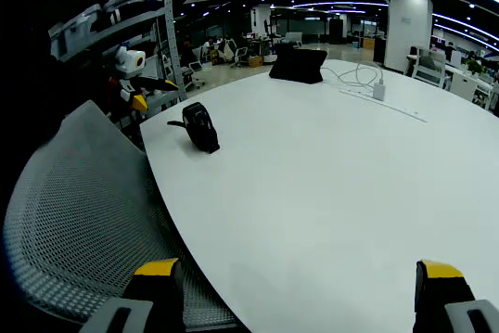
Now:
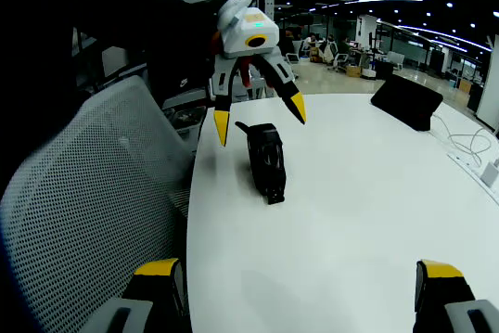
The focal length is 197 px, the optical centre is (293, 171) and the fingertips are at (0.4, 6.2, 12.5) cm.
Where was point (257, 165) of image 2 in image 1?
[194, 131]
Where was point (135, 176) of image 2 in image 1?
[110, 180]
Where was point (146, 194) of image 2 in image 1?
[122, 193]
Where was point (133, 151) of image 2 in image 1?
[102, 160]
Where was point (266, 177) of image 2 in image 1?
[203, 135]
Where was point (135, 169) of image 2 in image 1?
[109, 174]
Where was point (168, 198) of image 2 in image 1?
[140, 192]
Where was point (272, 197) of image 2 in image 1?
[211, 148]
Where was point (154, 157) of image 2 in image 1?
[119, 161]
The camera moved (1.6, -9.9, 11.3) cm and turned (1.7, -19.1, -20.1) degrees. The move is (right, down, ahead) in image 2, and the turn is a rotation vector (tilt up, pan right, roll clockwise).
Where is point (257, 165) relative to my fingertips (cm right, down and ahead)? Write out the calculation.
Same point in image 1: (194, 131)
Lens distortion: too large to triangulate
Depth by eye ~ 26.9 cm
Right of the camera = (x - centre x) * depth / focal length = (257 - 293) * 26.9 / 197 = -4.9 cm
Down from the camera = (y - centre y) * depth / focal length = (165 - 171) * 26.9 / 197 = -0.8 cm
From the fingertips = (right, down, depth) - fingertips = (-4.9, -0.8, 26.9) - (0.4, 6.2, 12.5) = (-5.3, -7.0, 14.4) cm
Is that point where the fingertips would close? no
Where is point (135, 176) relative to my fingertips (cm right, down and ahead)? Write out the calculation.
Same point in image 1: (110, 180)
Lens distortion: too large to triangulate
Depth by eye ~ 19.4 cm
Right of the camera ~ -20.2 cm
Down from the camera ~ 0.7 cm
From the fingertips = (right, down, depth) - fingertips = (-20.2, 0.7, 19.4) - (0.4, 6.2, 12.5) = (-20.6, -5.5, 6.9) cm
Is that point where the fingertips would close? no
